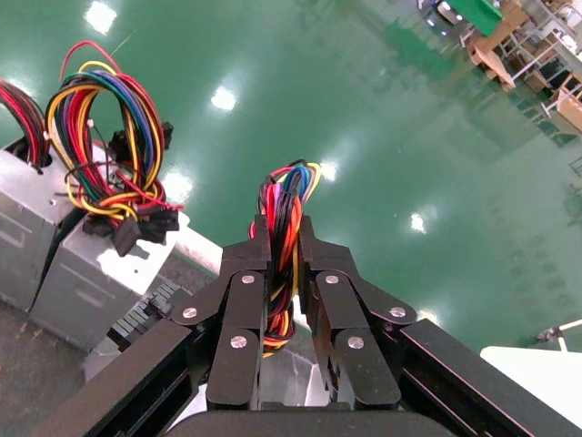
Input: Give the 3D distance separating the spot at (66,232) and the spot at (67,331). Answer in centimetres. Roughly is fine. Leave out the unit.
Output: 12
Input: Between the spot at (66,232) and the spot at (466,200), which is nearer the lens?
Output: spot at (66,232)
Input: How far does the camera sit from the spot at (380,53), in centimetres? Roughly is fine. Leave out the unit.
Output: 333
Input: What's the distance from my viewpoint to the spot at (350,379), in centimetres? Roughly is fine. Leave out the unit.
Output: 8
